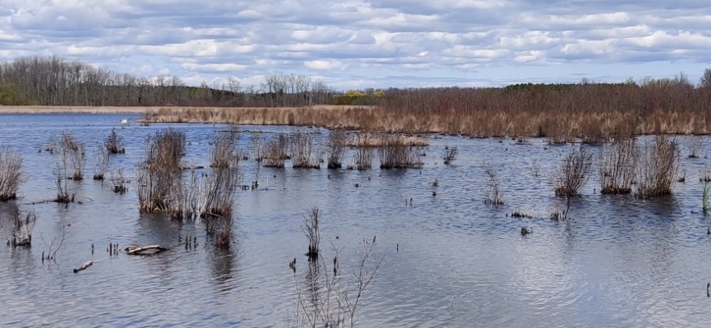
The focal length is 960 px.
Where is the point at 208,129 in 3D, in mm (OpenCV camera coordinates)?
(-9265, -2249, 63019)

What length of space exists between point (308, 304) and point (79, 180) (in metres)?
18.5

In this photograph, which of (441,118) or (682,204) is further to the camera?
(441,118)

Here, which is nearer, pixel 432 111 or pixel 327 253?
pixel 327 253

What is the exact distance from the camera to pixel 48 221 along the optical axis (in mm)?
20847

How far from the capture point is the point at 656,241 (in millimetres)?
17663

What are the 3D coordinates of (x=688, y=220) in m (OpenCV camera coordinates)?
(7.21, 1.23, 20.30)

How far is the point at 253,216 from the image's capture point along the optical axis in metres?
21.7

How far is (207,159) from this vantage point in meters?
36.4

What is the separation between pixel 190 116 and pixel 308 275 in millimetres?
61500

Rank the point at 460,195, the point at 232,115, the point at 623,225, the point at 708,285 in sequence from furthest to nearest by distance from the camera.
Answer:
the point at 232,115, the point at 460,195, the point at 623,225, the point at 708,285

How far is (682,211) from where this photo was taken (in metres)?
21.7

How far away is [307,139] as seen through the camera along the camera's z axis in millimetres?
37742

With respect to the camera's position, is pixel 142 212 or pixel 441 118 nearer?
pixel 142 212

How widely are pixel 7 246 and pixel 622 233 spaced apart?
1138 centimetres

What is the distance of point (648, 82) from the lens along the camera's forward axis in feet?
228

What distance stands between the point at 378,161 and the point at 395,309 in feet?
77.4

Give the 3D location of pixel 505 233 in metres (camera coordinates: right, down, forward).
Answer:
(2.95, 1.37, 18.76)

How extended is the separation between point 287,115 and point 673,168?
5318 centimetres

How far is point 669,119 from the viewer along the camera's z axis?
51342 mm

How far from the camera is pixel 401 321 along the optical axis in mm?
11980

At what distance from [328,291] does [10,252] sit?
6.59m

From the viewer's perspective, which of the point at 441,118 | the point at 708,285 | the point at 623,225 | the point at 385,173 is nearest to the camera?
the point at 708,285
